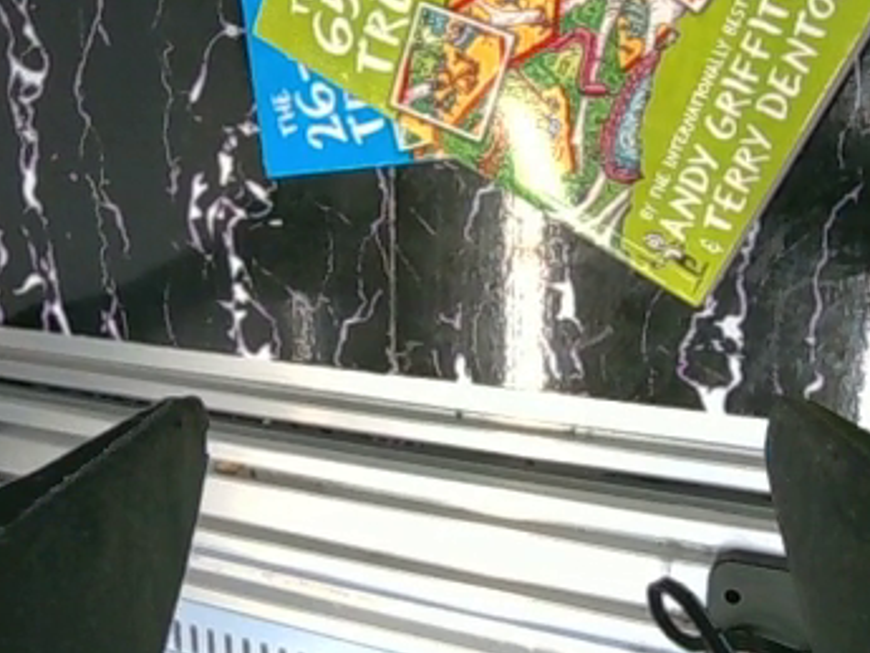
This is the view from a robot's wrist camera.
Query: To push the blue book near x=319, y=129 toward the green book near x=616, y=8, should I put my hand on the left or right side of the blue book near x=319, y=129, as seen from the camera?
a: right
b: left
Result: b
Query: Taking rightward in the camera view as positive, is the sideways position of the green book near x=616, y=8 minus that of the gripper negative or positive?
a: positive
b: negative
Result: a
